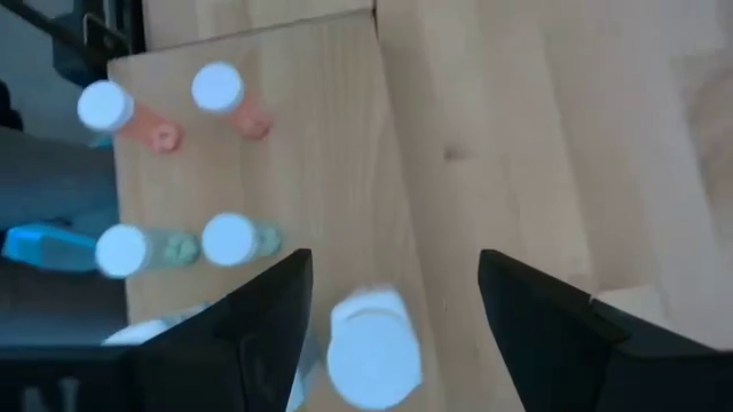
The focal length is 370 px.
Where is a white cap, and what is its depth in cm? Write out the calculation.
Position in the image: (105, 104)
Edge pixels: (85, 88), (123, 126)
Span in pixels = sqrt((123 - 85)^2 + (126 - 88)^2) = 54 px
Actual span ≈ 2.9 cm
Depth = focal length * actual span / span in pixels = 370 * 2.9 / 54 = 19.9 cm
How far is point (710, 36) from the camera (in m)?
0.291
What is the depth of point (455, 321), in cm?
27.8
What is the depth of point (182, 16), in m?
0.322
